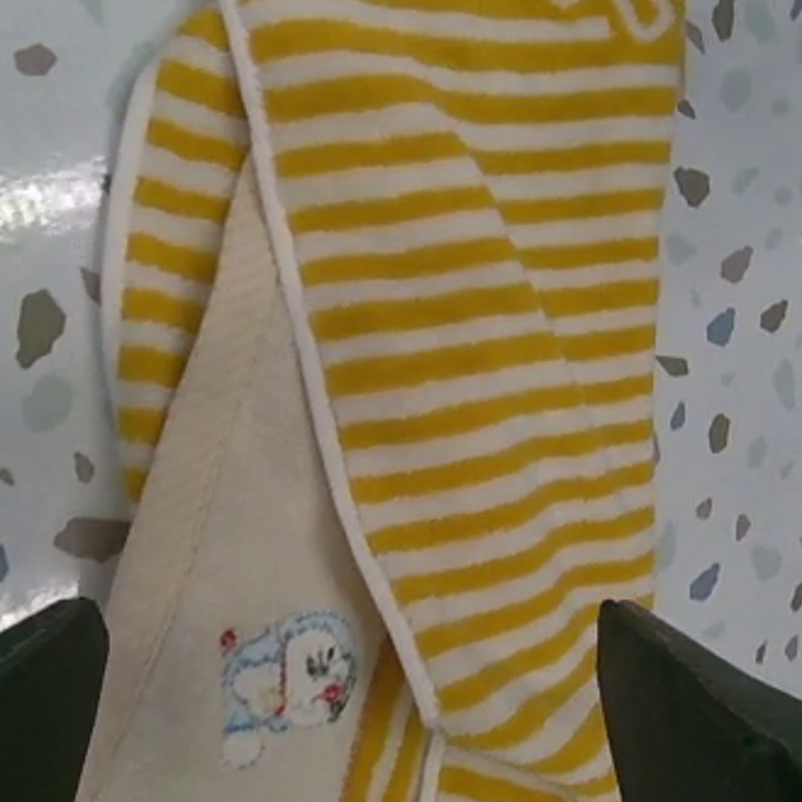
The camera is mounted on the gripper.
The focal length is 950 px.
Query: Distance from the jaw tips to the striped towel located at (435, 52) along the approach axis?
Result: 199 mm
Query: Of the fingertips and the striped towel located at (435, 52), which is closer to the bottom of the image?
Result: the fingertips
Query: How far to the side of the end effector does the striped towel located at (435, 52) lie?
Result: right by 21 mm
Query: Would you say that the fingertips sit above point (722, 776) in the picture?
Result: yes
